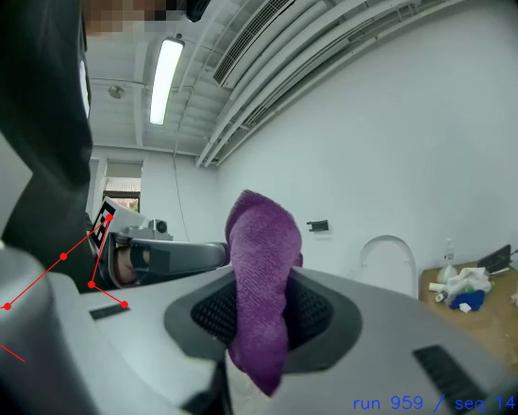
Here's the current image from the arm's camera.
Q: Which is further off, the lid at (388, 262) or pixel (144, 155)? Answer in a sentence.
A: That would be pixel (144, 155).
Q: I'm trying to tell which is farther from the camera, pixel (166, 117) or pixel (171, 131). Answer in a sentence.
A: Pixel (171, 131), it's more distant.
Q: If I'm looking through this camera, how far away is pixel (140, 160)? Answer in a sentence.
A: Its depth is about 2.23m.
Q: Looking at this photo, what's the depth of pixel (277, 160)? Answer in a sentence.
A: I'd estimate 1.64m.
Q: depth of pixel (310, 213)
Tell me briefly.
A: Depth: 1.32m.
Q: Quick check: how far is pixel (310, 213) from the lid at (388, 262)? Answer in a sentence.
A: That's roughly 0.79m.
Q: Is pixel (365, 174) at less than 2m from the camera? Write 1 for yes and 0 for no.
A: 1
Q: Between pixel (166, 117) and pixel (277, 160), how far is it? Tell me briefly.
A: About 1.86m apart.
